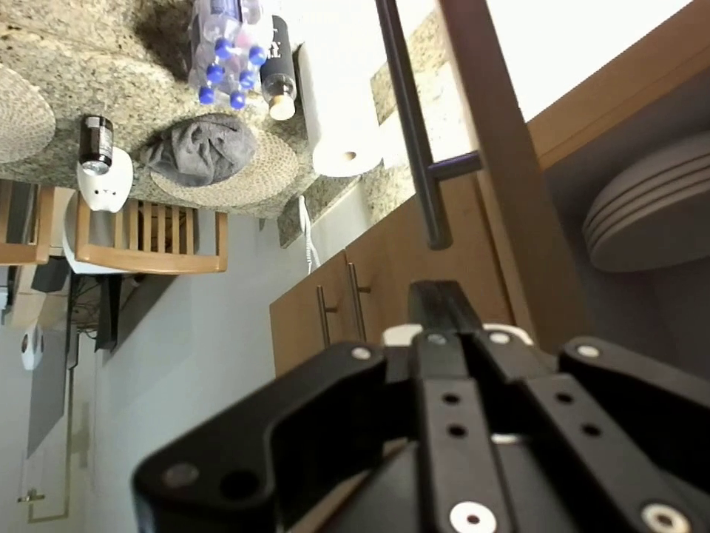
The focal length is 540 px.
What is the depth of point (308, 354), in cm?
90.6
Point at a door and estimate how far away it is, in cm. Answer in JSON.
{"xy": [515, 177], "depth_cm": 19.2}
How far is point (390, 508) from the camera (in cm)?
8.1
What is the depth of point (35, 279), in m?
2.988
